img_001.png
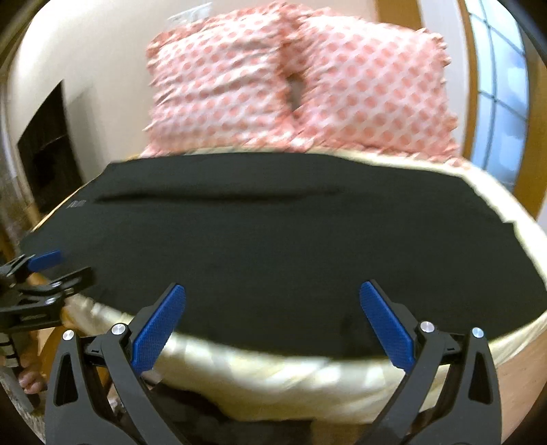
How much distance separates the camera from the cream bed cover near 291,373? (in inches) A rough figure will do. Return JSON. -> {"answer_in": 4}
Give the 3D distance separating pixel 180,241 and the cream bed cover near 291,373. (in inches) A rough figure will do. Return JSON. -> {"answer_in": 7}
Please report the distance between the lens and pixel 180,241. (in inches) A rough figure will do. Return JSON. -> {"answer_in": 8}
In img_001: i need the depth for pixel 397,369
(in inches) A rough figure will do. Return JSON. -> {"answer_in": 4}
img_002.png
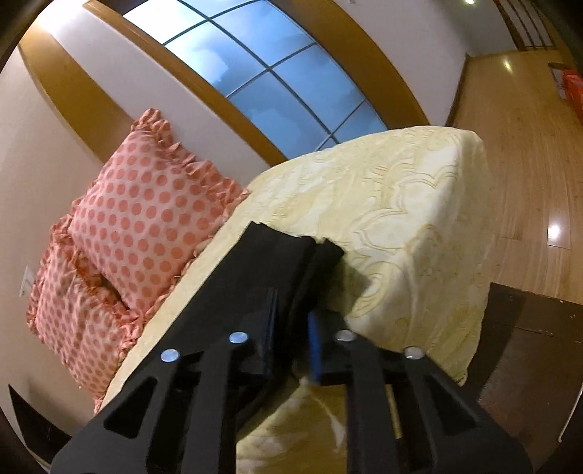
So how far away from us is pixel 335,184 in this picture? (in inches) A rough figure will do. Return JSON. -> {"answer_in": 8}
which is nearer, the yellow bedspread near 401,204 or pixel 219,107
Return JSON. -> {"answer": "yellow bedspread near 401,204"}
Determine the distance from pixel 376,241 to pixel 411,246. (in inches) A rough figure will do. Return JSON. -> {"answer_in": 1}
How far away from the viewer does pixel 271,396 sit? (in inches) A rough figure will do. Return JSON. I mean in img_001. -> {"answer_in": 4}
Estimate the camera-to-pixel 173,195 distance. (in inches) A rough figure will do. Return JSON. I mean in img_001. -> {"answer_in": 11}
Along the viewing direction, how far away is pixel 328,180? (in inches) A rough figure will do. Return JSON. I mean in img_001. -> {"answer_in": 11}
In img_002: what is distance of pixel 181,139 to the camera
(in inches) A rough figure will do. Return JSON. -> {"answer_in": 23}
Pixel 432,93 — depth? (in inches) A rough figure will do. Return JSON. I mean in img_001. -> {"answer_in": 13}
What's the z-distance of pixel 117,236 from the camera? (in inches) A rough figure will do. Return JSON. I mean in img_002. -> {"answer_in": 16}
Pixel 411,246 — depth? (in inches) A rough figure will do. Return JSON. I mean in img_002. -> {"answer_in": 4}
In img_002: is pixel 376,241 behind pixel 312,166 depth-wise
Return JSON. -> {"answer": false}
